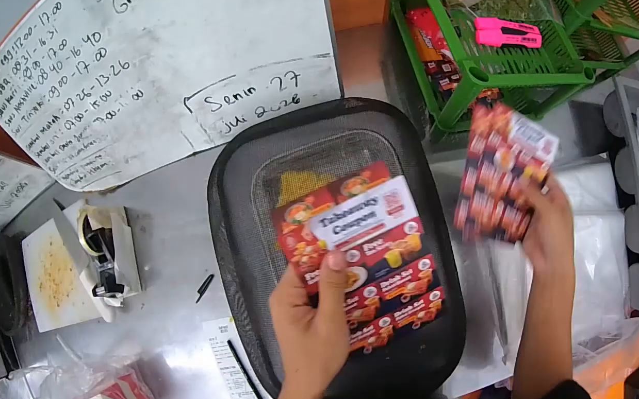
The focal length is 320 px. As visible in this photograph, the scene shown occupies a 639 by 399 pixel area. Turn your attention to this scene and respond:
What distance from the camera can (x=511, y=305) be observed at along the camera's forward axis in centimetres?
43.4

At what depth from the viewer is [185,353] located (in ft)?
1.628

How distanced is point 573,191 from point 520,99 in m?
0.193

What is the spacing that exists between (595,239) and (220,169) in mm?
673

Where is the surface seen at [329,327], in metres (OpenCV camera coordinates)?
(0.006, 0.097, 0.226)

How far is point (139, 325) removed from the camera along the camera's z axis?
0.507 m

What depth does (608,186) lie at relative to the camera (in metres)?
0.427

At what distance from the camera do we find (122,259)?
48.2cm

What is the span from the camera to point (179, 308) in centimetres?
50.8

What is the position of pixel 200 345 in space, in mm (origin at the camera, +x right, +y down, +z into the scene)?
(-224, 250, 497)

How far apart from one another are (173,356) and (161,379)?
0.233 feet

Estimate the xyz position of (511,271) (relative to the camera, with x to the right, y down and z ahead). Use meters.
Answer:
(0.313, 0.113, 0.440)

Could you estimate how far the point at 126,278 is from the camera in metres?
0.480

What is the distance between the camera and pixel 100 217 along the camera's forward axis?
45.5 centimetres

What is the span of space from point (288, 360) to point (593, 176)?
608mm

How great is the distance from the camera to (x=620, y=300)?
365mm

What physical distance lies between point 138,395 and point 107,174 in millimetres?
435
